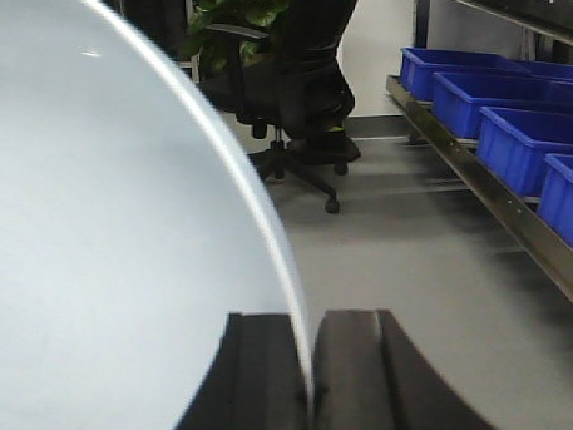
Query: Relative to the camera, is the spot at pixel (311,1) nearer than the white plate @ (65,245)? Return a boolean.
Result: False
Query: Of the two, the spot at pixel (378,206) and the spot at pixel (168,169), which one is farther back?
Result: spot at pixel (378,206)
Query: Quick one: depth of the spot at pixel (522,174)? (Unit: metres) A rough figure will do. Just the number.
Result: 1.7
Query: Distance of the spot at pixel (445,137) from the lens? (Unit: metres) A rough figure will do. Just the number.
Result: 2.2
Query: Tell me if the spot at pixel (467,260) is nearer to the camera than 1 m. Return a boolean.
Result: False
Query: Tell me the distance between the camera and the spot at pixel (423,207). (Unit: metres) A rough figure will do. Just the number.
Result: 2.5
